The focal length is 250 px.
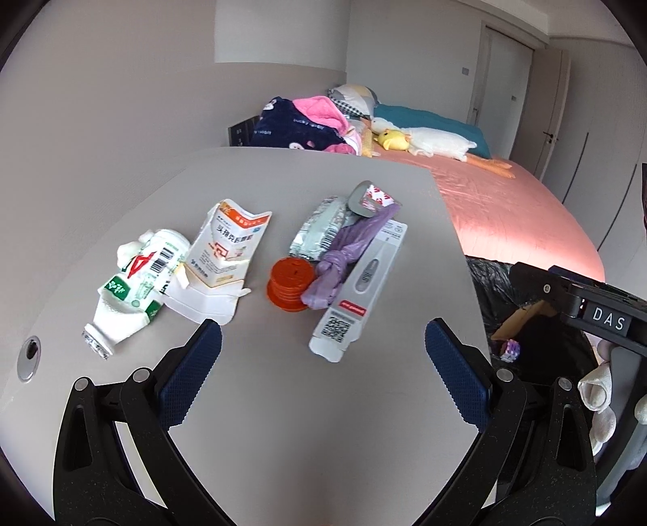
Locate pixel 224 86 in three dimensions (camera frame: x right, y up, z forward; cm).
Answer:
(-24.3, 41.0, 46.1)

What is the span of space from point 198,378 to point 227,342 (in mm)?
103

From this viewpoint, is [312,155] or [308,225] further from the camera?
[312,155]

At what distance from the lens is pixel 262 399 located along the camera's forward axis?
0.15 meters

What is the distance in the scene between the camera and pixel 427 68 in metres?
2.08

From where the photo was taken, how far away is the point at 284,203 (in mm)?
329

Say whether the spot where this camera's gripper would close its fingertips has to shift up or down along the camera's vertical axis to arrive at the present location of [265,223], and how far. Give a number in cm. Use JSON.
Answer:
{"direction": "up", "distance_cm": 7.1}

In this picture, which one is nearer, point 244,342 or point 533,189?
point 244,342

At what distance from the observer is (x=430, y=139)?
142.2 cm

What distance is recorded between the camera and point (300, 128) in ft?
1.96

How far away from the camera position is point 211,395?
142 millimetres

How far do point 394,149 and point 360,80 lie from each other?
1615 millimetres

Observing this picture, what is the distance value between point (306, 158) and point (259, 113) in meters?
0.38

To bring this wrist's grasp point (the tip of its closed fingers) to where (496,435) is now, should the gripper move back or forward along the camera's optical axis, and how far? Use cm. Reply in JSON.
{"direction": "back", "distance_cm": 9.2}

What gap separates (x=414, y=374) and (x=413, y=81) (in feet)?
10.15

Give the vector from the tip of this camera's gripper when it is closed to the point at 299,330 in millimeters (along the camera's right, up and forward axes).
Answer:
(-20, -23, 59)

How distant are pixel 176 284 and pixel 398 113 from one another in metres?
1.98

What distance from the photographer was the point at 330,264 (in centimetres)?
21.4

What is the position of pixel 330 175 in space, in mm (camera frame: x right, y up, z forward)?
(8, 137, 405)

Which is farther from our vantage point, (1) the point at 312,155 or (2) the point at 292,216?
(1) the point at 312,155

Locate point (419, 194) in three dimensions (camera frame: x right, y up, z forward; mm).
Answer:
(155, 103, 380)

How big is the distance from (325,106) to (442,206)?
446 millimetres

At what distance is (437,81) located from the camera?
2.15 m

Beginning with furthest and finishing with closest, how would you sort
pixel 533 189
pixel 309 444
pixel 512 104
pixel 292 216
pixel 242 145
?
pixel 512 104 → pixel 533 189 → pixel 242 145 → pixel 292 216 → pixel 309 444

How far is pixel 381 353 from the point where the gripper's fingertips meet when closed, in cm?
7.5

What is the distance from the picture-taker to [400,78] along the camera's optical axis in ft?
7.30

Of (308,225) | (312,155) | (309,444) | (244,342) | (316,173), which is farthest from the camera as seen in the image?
(312,155)
